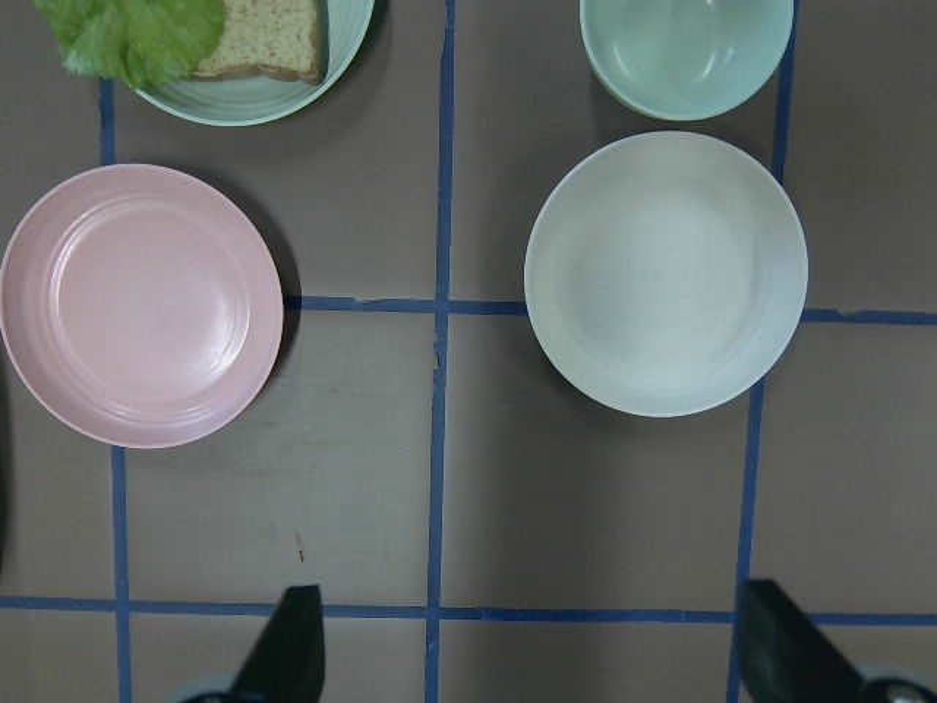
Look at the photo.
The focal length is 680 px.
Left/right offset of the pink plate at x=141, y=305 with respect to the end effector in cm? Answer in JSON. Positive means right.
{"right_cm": -25.9}
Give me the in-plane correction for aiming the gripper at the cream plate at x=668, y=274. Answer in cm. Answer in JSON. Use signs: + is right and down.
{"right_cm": 12.9, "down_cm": -7.7}
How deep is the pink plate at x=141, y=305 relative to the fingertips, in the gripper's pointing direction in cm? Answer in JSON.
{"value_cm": 34.6}
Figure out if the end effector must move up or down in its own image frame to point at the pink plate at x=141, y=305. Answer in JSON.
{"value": "up"}
